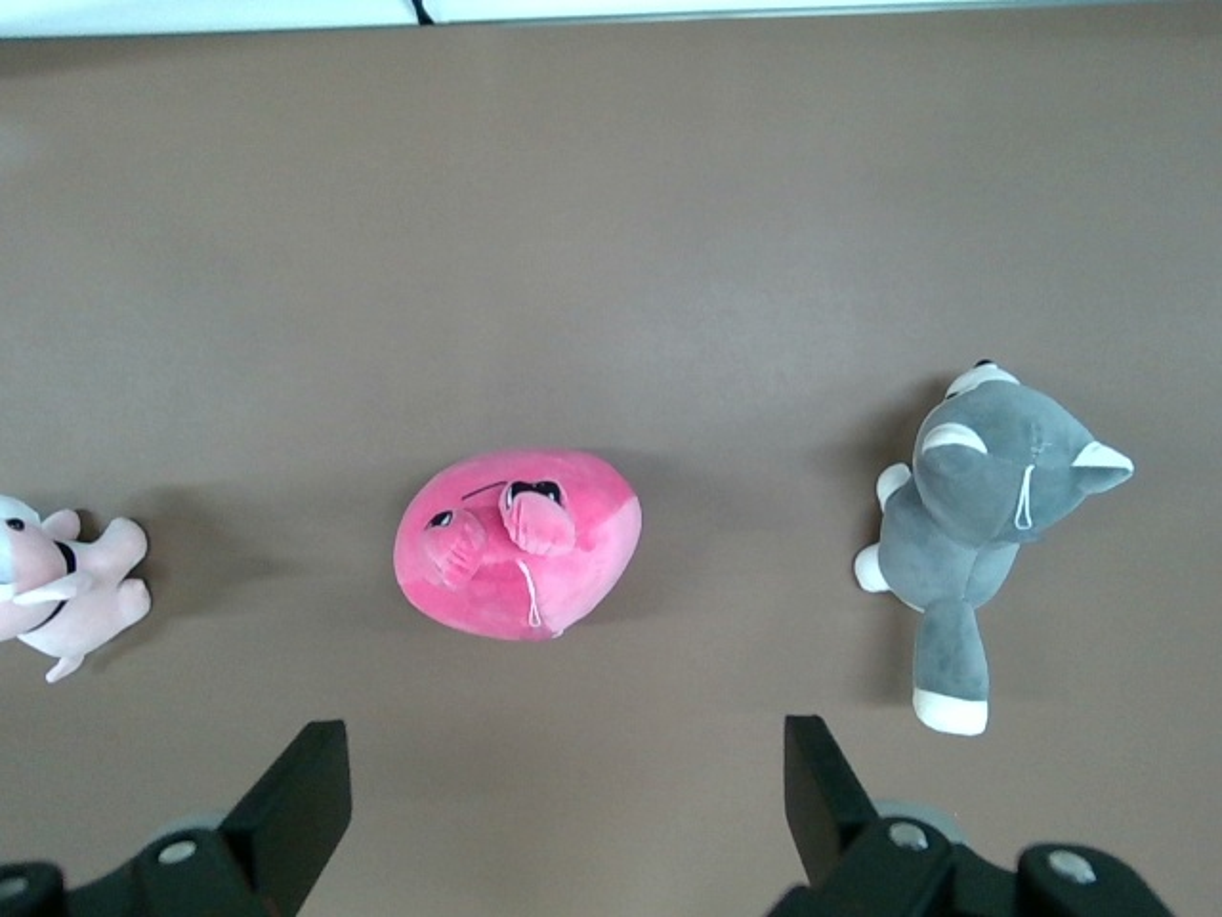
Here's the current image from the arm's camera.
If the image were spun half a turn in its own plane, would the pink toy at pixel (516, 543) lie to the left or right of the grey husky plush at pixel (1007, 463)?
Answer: right
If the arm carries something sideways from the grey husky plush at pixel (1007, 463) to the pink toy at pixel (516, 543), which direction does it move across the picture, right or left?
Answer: left
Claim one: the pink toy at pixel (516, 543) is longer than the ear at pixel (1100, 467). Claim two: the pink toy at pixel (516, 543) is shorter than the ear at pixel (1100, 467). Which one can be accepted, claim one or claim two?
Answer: claim one
